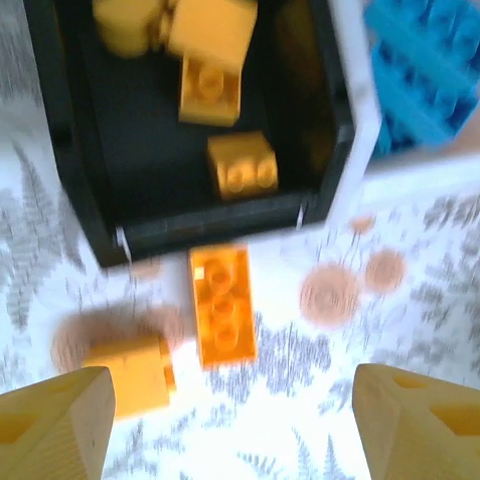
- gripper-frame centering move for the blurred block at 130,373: left: 0.05 metres / down: 0.07 metres
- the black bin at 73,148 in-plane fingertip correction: left: 0.06 metres / up: 0.04 metres
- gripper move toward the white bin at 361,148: right: 0.06 metres / up: 0.03 metres / forward: 0.11 metres
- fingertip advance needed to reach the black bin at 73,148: 0.07 metres
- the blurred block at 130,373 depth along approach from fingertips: 0.08 metres
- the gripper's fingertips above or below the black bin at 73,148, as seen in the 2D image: below
